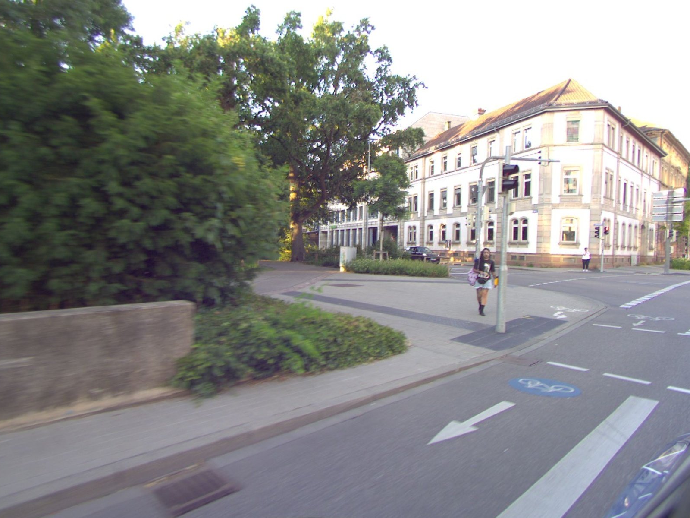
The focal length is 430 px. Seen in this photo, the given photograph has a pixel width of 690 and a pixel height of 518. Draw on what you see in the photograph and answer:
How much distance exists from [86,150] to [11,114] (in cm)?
77

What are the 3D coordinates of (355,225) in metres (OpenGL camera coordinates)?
(1.69, 5.36, -71.78)

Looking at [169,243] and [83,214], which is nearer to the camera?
[83,214]

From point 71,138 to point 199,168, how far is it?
134cm

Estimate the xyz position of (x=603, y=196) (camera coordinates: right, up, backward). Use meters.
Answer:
(19.61, 4.60, -34.19)

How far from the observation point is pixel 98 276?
14.0 feet

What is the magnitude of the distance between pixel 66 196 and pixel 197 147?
144 centimetres

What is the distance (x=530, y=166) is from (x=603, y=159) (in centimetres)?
497

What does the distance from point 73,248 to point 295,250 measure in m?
31.1

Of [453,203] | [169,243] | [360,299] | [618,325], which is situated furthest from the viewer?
[453,203]

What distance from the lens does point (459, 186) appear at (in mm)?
45890

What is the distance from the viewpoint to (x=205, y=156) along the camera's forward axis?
479cm

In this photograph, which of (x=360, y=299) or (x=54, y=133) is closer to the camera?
(x=54, y=133)

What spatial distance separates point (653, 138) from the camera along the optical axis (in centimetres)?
4433

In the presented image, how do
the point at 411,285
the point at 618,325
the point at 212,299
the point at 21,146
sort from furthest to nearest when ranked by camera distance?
the point at 411,285
the point at 618,325
the point at 212,299
the point at 21,146

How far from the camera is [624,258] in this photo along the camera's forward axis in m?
40.2

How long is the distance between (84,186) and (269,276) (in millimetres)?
13592

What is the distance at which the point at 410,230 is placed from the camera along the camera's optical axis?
55231 mm

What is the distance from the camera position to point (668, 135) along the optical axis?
52.1 metres

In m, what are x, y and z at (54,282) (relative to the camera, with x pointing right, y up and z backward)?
(-2.80, -0.22, -3.93)

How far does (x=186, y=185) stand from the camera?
4554 millimetres

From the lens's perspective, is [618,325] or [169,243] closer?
[169,243]

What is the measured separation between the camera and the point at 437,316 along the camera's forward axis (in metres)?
9.40
